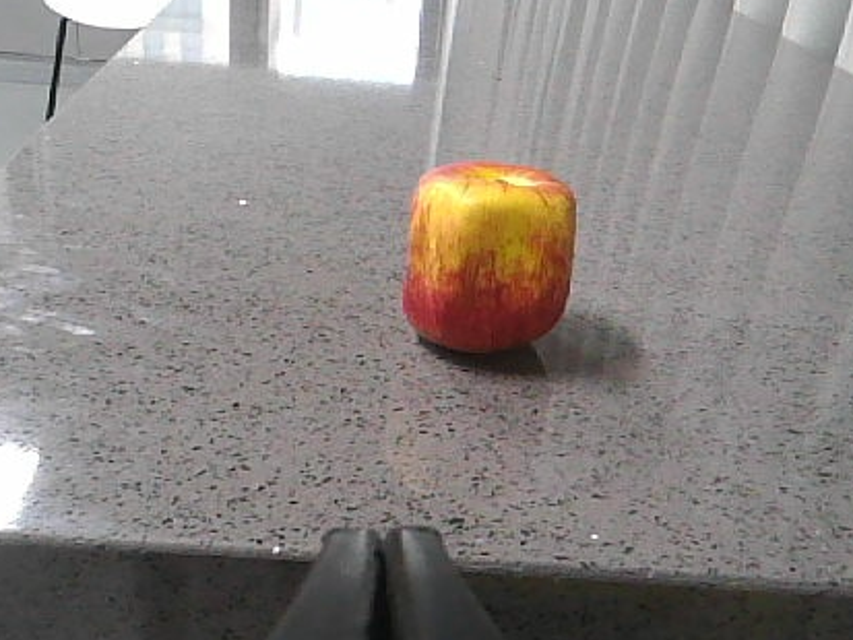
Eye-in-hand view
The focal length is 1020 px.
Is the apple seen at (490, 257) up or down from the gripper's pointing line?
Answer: down
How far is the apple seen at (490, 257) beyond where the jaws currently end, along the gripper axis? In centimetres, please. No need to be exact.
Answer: 25
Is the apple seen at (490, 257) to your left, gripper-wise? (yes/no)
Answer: No
